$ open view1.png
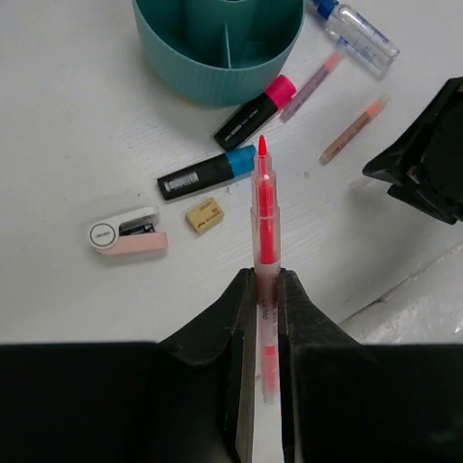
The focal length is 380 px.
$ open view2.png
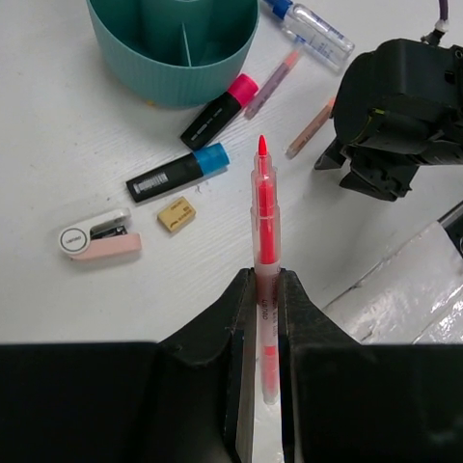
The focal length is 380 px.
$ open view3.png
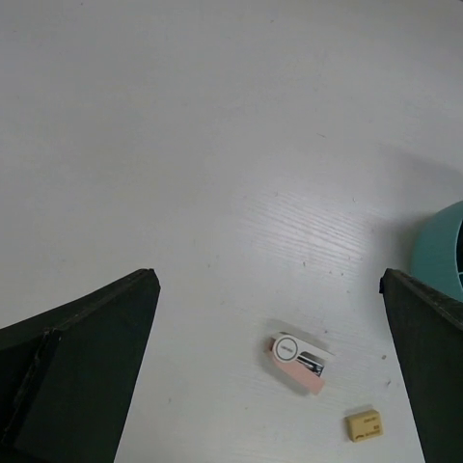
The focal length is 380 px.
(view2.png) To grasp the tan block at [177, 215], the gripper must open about 0.025m.
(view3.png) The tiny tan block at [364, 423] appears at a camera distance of 0.372m.
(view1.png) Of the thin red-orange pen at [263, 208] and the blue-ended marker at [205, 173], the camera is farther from the blue-ended marker.
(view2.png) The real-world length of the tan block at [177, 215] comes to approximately 0.036m.
